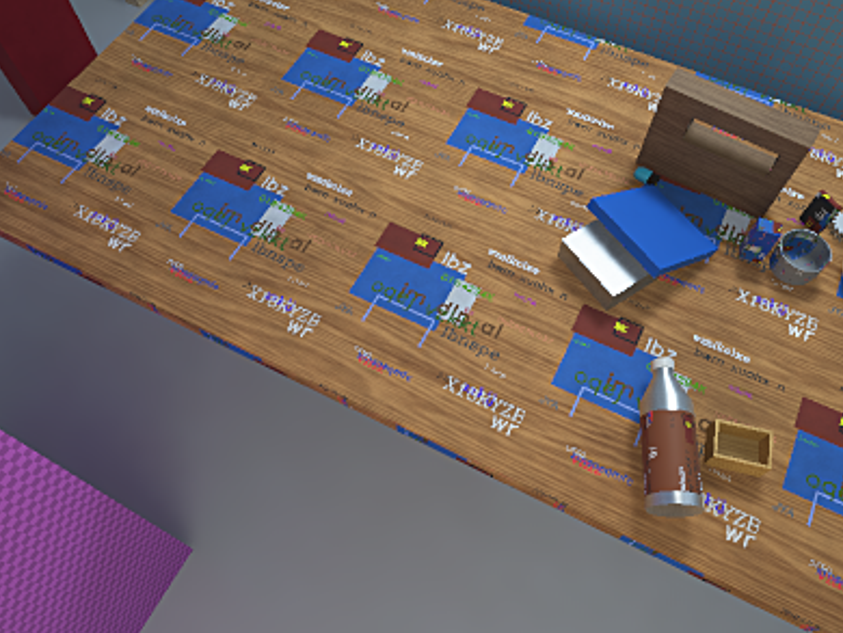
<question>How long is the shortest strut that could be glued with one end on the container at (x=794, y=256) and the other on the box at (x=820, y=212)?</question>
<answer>3.6cm</answer>
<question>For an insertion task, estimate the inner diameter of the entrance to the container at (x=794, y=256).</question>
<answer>6.9cm</answer>
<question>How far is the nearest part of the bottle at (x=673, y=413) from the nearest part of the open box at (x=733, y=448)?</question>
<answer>2.0cm</answer>
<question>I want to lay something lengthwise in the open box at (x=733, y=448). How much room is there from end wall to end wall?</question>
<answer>6.3cm</answer>
